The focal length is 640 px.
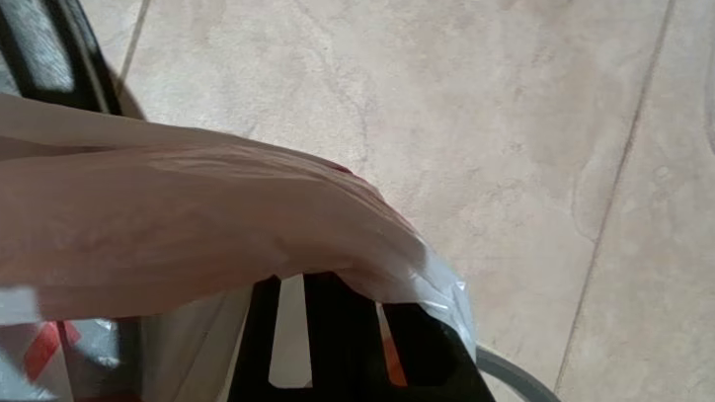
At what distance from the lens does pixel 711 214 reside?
0.432 m

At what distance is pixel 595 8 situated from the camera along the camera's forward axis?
0.413m

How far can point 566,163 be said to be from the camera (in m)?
0.409

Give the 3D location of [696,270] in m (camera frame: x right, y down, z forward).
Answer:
(0.211, 0.044, 0.430)

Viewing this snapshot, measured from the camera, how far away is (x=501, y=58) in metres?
0.399

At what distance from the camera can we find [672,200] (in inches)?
16.75

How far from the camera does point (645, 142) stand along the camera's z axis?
421 millimetres

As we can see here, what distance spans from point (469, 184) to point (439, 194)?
0.063ft

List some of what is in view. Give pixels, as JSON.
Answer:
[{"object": "bin wall", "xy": [23, 40]}]

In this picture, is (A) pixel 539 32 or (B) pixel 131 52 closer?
(B) pixel 131 52

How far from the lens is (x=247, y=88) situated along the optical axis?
36.2 centimetres

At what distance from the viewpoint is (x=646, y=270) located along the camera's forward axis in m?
0.421

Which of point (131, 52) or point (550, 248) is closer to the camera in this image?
point (131, 52)

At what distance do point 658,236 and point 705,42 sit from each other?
0.411 ft

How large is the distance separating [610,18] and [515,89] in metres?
0.077

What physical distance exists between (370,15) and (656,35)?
0.182 meters

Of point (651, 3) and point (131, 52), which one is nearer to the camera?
point (131, 52)

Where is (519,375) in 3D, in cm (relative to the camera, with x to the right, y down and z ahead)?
(9.6, 10.6, 39.8)
